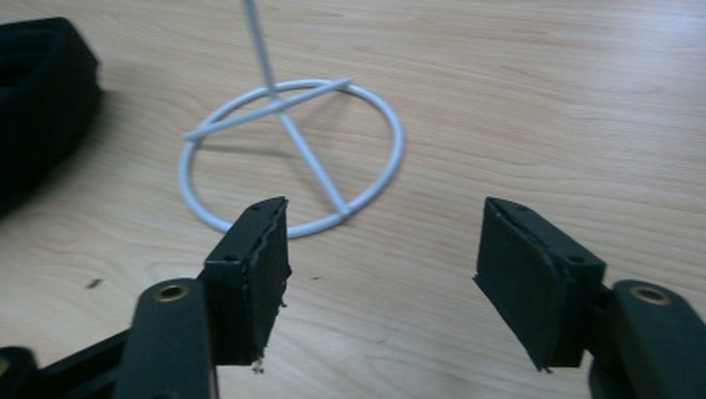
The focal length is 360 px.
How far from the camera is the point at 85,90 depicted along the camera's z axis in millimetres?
242

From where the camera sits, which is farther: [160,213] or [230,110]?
[230,110]

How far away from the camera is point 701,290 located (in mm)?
145

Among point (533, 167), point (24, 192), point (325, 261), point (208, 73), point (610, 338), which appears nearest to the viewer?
point (610, 338)

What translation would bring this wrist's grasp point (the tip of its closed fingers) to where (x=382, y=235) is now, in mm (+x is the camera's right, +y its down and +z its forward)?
(6, 11, 64)

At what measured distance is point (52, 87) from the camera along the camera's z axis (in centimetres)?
21.5

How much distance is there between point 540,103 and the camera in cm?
22.8

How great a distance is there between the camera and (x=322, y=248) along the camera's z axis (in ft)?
0.573

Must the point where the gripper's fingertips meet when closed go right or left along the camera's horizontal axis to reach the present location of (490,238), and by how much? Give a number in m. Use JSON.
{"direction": "right", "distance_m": 0.027}

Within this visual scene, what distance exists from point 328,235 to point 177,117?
15.7 cm

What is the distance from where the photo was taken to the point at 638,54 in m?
0.252

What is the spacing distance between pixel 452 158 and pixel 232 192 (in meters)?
0.126

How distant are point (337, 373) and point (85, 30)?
432mm

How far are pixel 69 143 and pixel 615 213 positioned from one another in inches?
12.65

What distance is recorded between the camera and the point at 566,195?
0.593ft

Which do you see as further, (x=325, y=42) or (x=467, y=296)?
(x=325, y=42)

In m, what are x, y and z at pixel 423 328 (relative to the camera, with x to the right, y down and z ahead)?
(0.029, 0.052, 0.146)

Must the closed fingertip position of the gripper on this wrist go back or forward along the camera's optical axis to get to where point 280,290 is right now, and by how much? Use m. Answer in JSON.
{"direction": "back", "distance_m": 0.019}

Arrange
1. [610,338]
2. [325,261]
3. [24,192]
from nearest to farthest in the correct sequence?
[610,338] → [325,261] → [24,192]

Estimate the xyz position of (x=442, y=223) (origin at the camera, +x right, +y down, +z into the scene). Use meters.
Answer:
(0.044, 0.012, 0.177)

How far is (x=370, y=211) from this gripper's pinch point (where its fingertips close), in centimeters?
7.4

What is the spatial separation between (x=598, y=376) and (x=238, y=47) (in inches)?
13.09

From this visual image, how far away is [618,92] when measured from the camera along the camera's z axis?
228 millimetres

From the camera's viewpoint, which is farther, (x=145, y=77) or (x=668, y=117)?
(x=145, y=77)

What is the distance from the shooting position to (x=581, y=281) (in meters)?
0.068

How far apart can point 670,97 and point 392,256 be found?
0.671 feet

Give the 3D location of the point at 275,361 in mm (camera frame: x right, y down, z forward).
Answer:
(-31, 65, 143)
